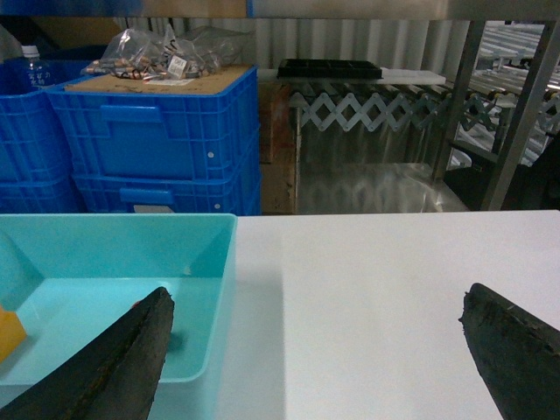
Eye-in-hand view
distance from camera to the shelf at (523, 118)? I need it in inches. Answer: Approximately 37.0 inches
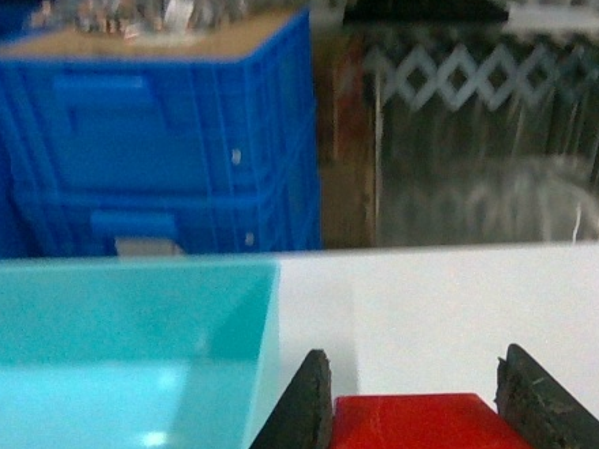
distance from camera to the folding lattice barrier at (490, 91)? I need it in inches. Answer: Approximately 57.8 inches
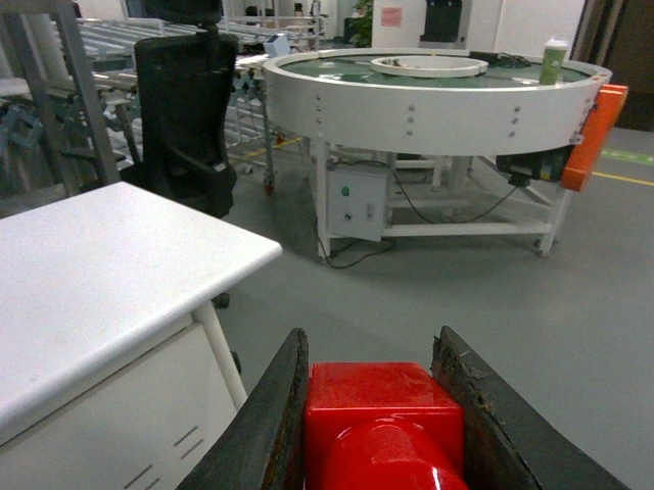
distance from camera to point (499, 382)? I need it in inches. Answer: Approximately 3.1 inches
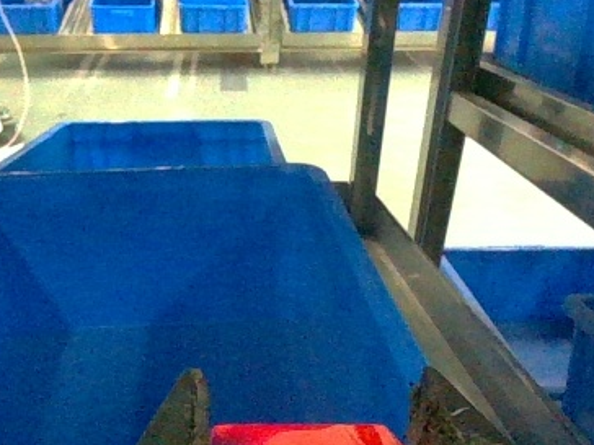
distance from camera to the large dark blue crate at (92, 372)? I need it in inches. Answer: Approximately 22.7 inches
